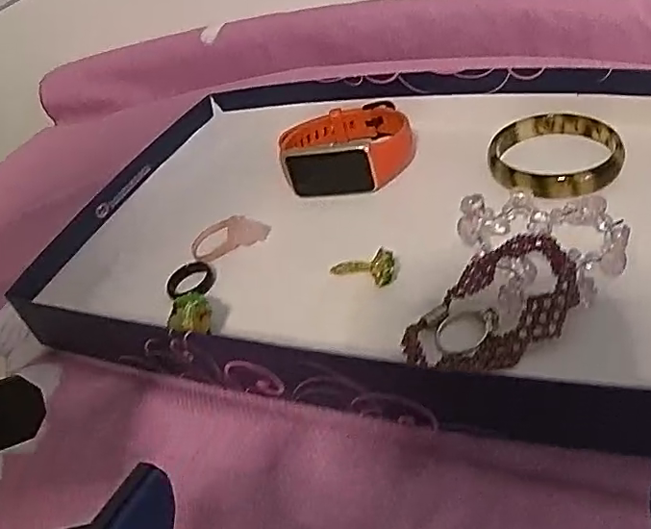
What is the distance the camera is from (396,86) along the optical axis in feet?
0.991

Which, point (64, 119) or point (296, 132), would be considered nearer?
point (296, 132)

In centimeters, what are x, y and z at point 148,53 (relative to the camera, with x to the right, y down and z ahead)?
(-16.7, -19.3, 50.1)

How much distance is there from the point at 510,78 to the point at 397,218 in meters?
0.097

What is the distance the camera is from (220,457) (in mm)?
181

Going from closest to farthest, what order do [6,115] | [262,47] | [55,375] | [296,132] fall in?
[55,375]
[296,132]
[262,47]
[6,115]

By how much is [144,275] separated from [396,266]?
0.125m

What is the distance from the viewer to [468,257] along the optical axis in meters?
0.216

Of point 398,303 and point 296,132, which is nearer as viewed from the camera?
point 398,303

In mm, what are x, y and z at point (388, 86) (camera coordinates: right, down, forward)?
(32, -96, 304)

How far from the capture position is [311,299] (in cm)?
22.5

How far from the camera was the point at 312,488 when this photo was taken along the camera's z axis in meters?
0.162

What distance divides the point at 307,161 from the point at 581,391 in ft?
0.574

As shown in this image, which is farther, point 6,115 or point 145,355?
point 6,115

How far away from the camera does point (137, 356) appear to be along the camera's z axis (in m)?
0.214

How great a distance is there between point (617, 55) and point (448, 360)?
0.770 ft

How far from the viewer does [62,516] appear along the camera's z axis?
0.180 metres

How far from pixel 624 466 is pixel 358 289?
0.385 ft

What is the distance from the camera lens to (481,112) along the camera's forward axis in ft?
0.932

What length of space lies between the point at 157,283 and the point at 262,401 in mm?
98

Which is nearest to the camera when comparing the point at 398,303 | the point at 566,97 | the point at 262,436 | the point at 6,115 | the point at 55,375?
the point at 262,436

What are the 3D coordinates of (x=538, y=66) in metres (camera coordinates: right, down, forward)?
(0.100, -0.098, 0.261)

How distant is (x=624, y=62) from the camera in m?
0.299
